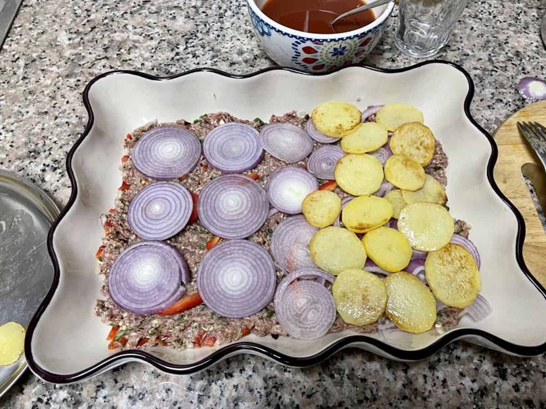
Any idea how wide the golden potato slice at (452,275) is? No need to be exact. 5 cm
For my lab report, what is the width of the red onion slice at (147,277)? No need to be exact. 7 cm
